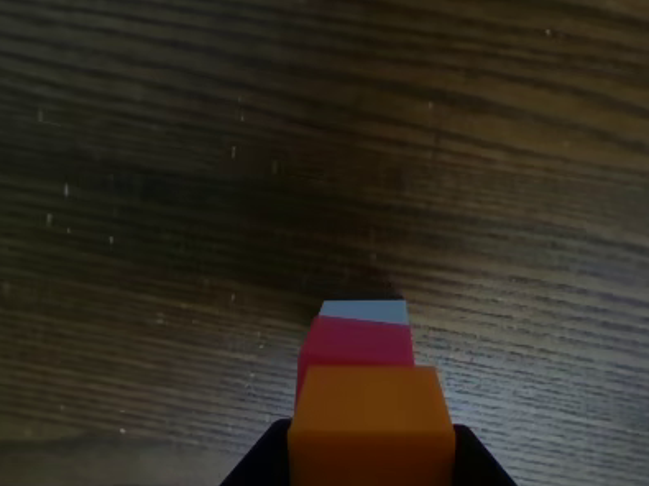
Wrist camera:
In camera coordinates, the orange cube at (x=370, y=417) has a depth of 0.082 m.
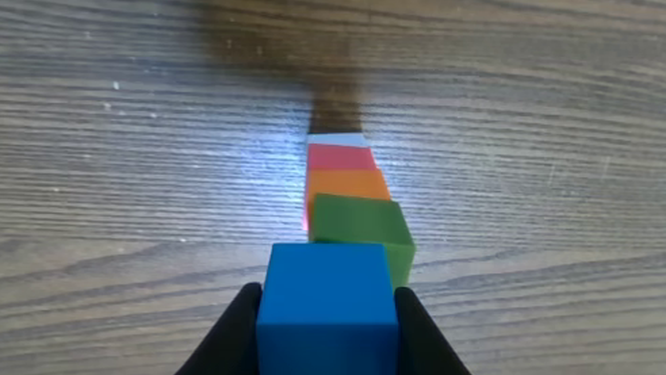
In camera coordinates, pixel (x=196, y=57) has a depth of 0.191 m.
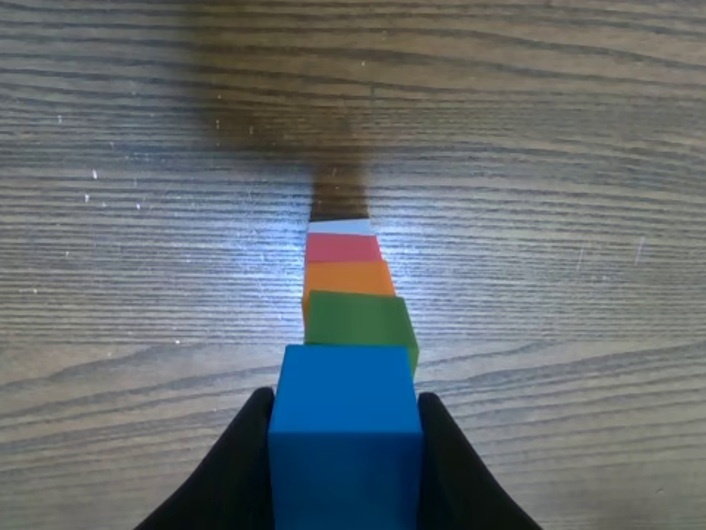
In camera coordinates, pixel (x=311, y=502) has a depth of 0.082 m.
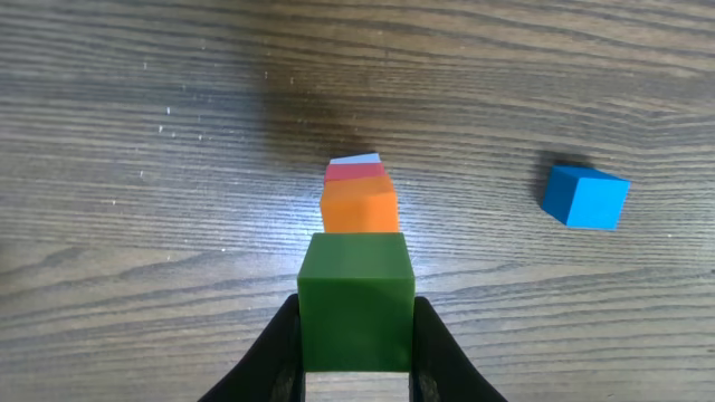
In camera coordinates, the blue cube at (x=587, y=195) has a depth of 0.179 m.
